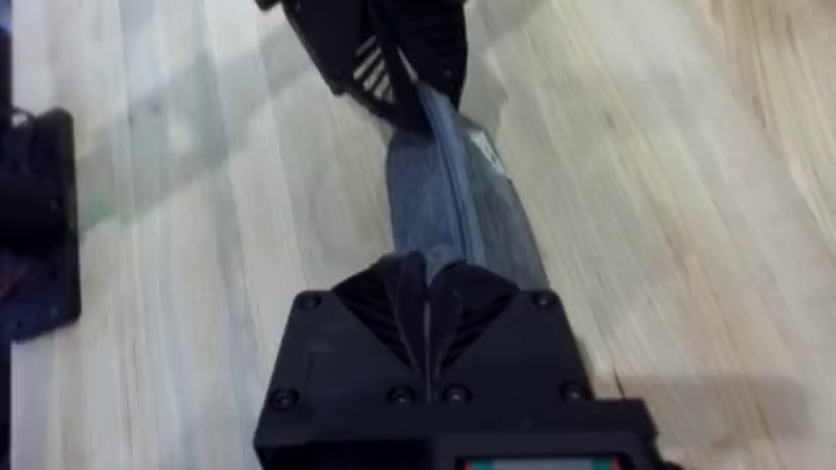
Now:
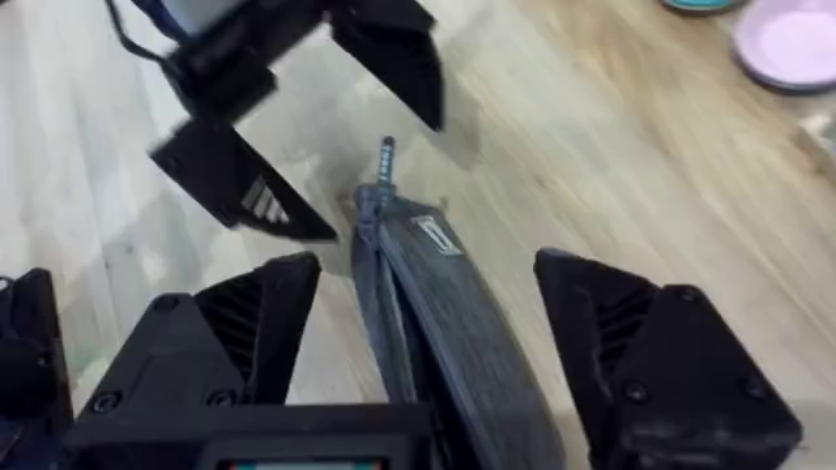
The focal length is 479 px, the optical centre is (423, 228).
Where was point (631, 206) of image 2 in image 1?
[705, 166]
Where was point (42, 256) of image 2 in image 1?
[65, 97]
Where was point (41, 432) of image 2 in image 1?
[46, 273]
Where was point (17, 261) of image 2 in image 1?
[40, 95]
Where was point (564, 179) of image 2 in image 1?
[638, 122]
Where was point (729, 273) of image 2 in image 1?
[795, 258]
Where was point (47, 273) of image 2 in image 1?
[69, 117]
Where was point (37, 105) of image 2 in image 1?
out of view
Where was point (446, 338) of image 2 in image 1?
[486, 259]
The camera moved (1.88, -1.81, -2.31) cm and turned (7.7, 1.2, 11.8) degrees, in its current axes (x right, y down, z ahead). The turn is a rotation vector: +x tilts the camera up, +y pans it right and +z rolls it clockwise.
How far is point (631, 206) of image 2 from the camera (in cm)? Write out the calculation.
Match in image 1: (705, 166)
Lens distortion: small
Without the rotation = (705, 166) rotated by (-7.7, -1.2, -11.8) degrees = (676, 177)
Disparity in x = 676 - 631 = 45 px
Pixels from centre = 676 - 423 = 253 px
Depth = (focal length * move right - pixels from centre * move ahead) / disparity = (479 * 1.88 - 253 * (-2.31)) / 45 = (900.52 - (-584.43)) / 45 = 1484.95 / 45 = 33.0 cm
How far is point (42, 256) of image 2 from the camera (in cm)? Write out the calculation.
Match in image 1: (65, 97)
Lens distortion: small
Without the rotation = (65, 97) rotated by (-7.7, -1.2, -11.8) degrees = (43, 238)
Disparity in y = 238 - 256 = -18 px
Pixels from centre = 238 - 228 = 10 px
Depth = (focal length * move down - pixels from centre * move ahead) / disparity = (479 * (-1.81) - 10 * (-2.31)) / (-18) = (-866.99 - (-23.1)) / (-18) = -843.89 / (-18) = 46.9 cm
